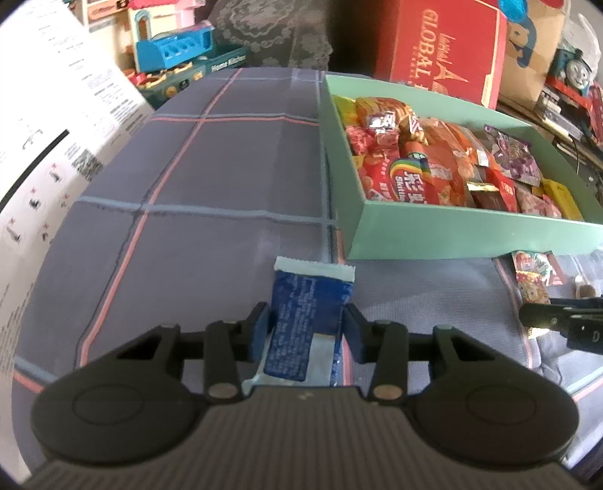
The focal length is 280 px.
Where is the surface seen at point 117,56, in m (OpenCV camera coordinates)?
(-0.540, -0.538, 0.539)

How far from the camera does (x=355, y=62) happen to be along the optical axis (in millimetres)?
766

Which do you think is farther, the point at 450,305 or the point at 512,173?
the point at 512,173

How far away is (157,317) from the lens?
6.30 inches

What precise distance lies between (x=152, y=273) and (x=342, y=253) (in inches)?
5.53

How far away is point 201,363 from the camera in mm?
143

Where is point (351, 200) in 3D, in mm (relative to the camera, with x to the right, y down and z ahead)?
(32, -29, 189)

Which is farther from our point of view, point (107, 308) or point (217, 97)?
point (217, 97)

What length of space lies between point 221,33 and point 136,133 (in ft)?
2.78

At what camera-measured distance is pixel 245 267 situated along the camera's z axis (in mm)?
191

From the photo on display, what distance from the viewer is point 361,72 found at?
0.78 metres

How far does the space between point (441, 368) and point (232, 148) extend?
0.914 feet

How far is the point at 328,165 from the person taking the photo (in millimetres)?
274

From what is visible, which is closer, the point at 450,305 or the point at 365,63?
the point at 450,305

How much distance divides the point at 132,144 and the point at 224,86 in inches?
8.16

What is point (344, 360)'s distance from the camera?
0.513 feet

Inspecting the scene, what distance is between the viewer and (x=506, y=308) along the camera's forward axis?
0.601 feet

